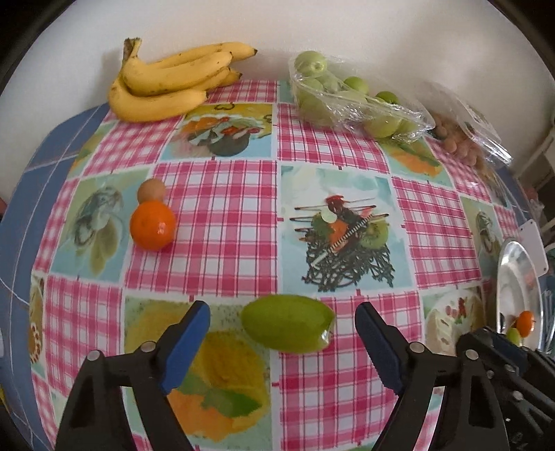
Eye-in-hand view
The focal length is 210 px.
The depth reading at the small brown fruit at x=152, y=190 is 14 cm.
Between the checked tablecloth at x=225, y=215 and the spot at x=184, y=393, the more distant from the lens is the checked tablecloth at x=225, y=215.
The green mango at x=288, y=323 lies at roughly 11 cm from the camera.
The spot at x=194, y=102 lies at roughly 20 cm from the camera.
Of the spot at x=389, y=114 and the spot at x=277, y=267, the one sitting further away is the spot at x=389, y=114.
